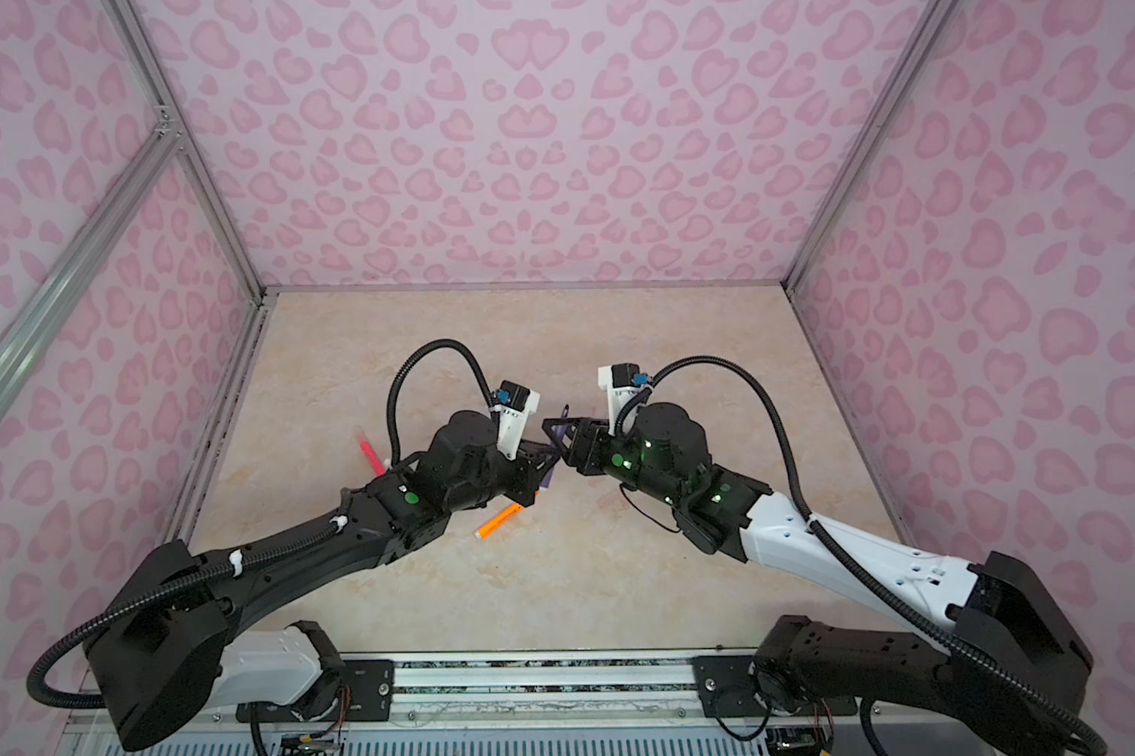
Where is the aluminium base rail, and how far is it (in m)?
(430, 690), 0.762 m
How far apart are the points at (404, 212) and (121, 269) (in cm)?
49.2
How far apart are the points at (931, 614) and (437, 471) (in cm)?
44.2
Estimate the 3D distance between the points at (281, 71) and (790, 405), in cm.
106.1
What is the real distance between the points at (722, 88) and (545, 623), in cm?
89.0
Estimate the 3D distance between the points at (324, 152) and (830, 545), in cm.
95.2
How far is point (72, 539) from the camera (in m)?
0.75
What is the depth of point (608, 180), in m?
1.07
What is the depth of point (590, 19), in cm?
86.5
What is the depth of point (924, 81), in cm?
88.2
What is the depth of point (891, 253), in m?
0.98
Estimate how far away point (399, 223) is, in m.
1.14
